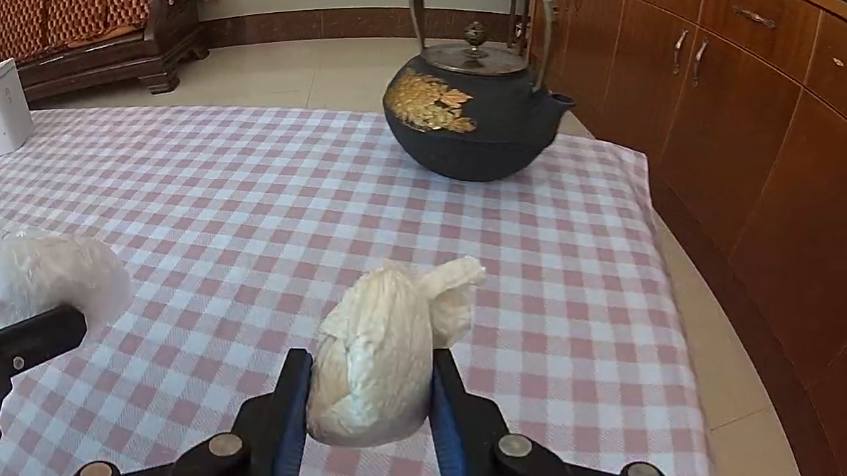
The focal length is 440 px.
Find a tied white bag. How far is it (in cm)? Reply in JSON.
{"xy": [370, 382], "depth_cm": 9.3}
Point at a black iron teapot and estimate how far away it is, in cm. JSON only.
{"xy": [469, 112], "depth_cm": 29.2}
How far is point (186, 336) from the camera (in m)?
0.238
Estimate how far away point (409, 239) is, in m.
0.298
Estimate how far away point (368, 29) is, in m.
2.315
